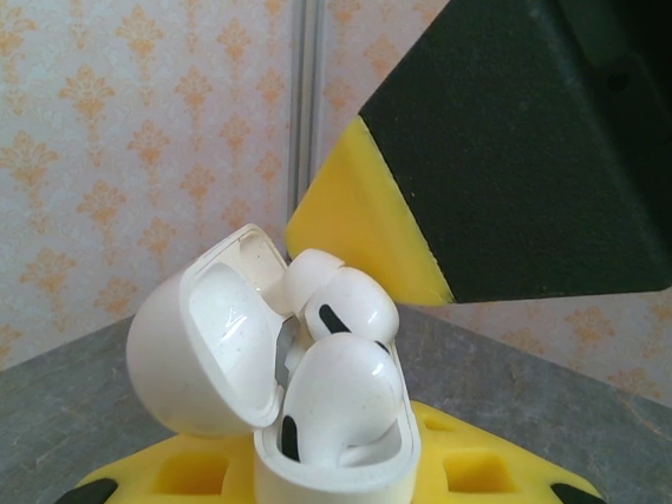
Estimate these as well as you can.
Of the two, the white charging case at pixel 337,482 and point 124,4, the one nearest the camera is the white charging case at pixel 337,482.
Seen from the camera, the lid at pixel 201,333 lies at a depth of 5.7 cm.
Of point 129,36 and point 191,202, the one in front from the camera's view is point 129,36.
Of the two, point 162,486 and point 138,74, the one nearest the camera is point 162,486.
